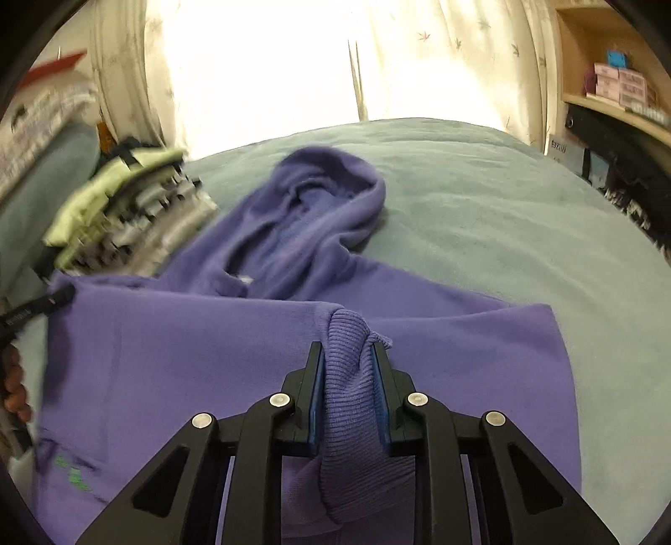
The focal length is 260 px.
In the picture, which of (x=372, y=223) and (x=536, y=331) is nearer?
(x=536, y=331)

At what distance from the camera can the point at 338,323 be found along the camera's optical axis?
0.394ft

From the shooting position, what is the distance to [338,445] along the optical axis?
8.8cm

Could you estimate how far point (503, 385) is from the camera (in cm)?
15.7

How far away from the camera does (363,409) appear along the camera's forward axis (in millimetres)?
95

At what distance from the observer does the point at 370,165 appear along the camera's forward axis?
0.36 metres

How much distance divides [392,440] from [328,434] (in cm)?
3.5

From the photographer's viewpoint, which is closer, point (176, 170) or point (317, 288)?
point (317, 288)

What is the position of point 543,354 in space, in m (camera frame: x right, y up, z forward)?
(0.181, -0.062, 0.168)

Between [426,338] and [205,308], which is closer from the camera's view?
[205,308]

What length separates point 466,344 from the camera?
0.18 m

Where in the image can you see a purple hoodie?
(189, 348)

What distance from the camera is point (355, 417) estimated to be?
92mm

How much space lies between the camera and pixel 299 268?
25.5 cm

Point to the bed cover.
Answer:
[503,201]

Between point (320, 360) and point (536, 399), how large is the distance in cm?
17.9

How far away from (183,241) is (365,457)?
1.541 feet

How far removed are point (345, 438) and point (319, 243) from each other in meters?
0.21

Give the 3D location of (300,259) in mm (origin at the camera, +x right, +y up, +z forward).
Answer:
(-37, 25, 258)
